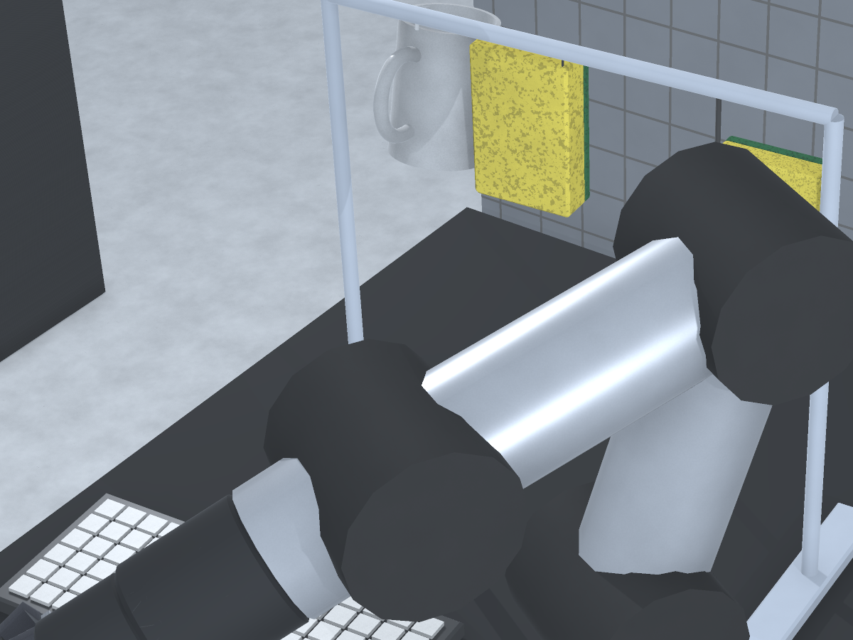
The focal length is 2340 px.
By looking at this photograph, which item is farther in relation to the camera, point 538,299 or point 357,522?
point 538,299

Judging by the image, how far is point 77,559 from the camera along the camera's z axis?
1.628 metres

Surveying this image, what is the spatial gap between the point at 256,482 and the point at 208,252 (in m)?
2.541

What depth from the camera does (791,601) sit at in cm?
156.3

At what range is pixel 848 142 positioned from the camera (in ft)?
5.875

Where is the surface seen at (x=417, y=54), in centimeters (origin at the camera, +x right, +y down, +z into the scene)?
(-0.6, -17.4, 153.9)

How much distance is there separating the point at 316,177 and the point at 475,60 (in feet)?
7.617

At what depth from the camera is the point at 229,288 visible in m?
3.566

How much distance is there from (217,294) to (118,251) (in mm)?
214

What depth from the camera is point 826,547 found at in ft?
5.274

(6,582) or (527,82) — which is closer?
(527,82)

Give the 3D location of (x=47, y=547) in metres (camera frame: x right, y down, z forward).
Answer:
(-0.266, 0.160, 1.645)

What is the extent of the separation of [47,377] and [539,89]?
2.000 meters

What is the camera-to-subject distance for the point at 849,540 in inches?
63.48

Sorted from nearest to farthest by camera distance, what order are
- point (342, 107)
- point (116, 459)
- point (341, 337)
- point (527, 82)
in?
point (527, 82) < point (342, 107) < point (341, 337) < point (116, 459)

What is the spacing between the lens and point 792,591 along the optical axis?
1.572 m

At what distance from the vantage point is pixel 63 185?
11.213ft
